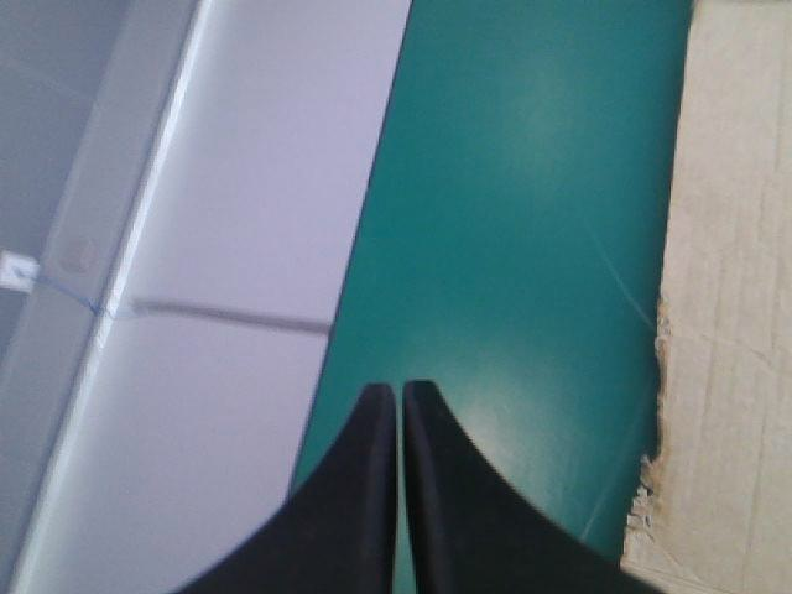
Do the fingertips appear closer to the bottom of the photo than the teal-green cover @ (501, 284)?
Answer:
Yes.
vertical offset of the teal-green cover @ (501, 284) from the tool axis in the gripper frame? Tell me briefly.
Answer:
Move the gripper 5cm down.
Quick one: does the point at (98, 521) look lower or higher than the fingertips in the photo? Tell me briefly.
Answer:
In the photo, the point at (98, 521) appears lower than the fingertips.
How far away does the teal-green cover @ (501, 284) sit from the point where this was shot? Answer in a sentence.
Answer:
The estimated depth of the teal-green cover @ (501, 284) from the camera is 33cm.
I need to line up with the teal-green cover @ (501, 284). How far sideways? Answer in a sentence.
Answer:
The sideways correction needed to align the end effector with the teal-green cover @ (501, 284) is 6cm to the right.
